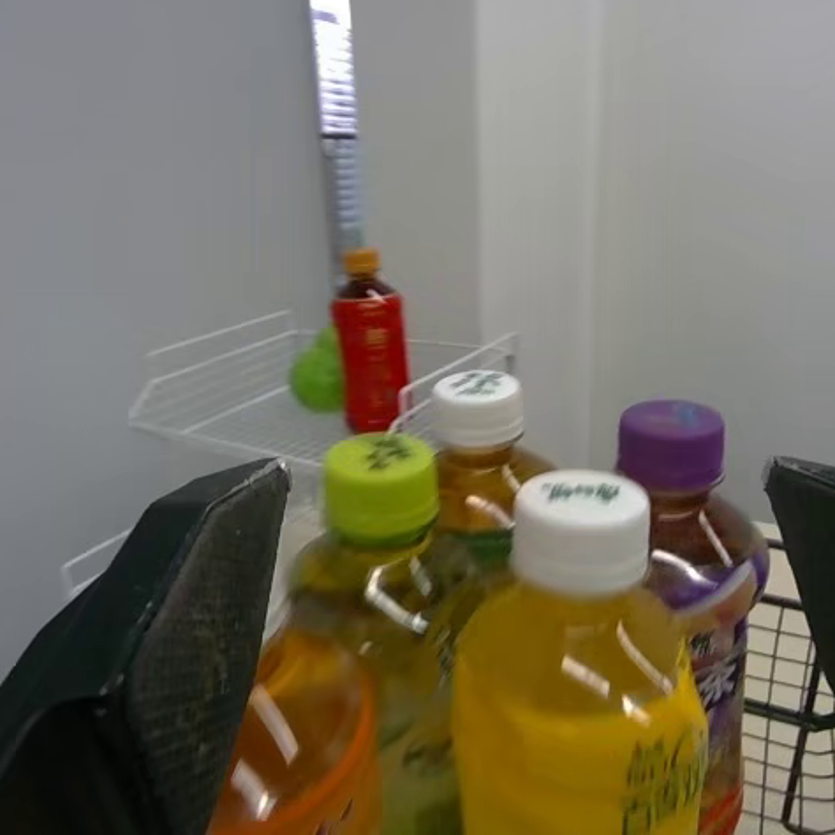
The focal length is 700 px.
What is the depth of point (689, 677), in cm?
15.5
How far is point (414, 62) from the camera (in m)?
0.845
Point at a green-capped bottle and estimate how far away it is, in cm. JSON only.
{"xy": [383, 583], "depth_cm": 19.2}
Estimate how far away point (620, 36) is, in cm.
97.4
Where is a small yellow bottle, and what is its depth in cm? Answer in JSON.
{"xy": [578, 719], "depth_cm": 13.9}
